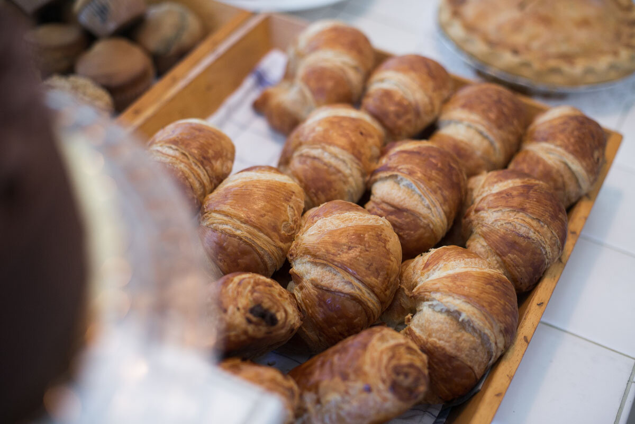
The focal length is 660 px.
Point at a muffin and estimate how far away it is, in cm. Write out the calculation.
Position in the image: (117, 69)
Opposite edges: (86, 51), (148, 86)
Span in pixels = sqrt((148 - 86)**2 + (86 - 51)**2) = 71 px
Physical span ~ 7.5 cm
Distance from the camera = focal length * physical span / span in pixels = 660 * 7.5 / 71 = 69.7 cm
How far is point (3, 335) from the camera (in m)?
0.274
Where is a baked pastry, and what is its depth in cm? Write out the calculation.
Position in the image: (455, 317)
Opposite edges: (444, 246), (466, 392)
Span in pixels = sqrt((466 - 444)**2 + (392 - 246)**2) = 148 px
Physical span ~ 9.8 cm
Distance from the camera = focal length * physical span / span in pixels = 660 * 9.8 / 148 = 43.7 cm
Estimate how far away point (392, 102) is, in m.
0.566
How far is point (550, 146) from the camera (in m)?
0.536
